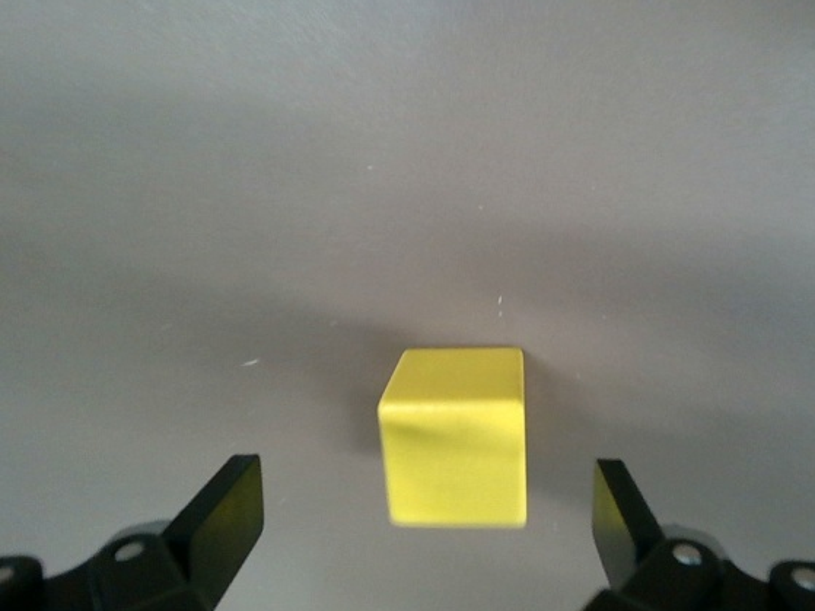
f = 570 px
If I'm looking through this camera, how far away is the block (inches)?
7.5 inches
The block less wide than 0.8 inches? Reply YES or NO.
NO
